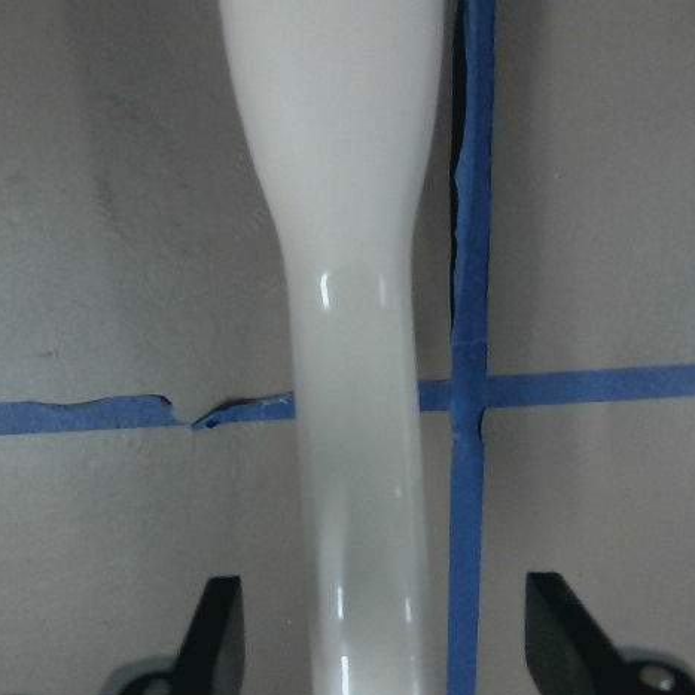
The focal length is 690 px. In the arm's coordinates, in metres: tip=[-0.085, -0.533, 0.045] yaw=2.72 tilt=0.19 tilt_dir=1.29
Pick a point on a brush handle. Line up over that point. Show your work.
Brush handle: pixel (335, 78)
Spot straight below the gripper: (366, 504)
Error right in the image ≈ -0.009 m
Error up in the image ≈ 0.113 m
Image right, in the arm's axes = (cos(yaw), sin(yaw)) = (cos(2.72), sin(2.72)) = (-0.912, 0.409)
Image up, in the arm's axes = (-sin(yaw), cos(yaw)) = (-0.409, -0.912)
Move = error right × image right + error up × image up = -0.009 × (-0.912, 0.409) + 0.113 × (-0.409, -0.912) = (-0.038, -0.107) m
Goal = tip + move = (-0.085, -0.533) + (-0.038, -0.107) = (-0.123, -0.640) m
Distance to move = √((-0.038)² + (-0.107)²) = 0.114 m
Lined up before moving (within 0.02 m)? 0.114 ≥ 0.02, so no
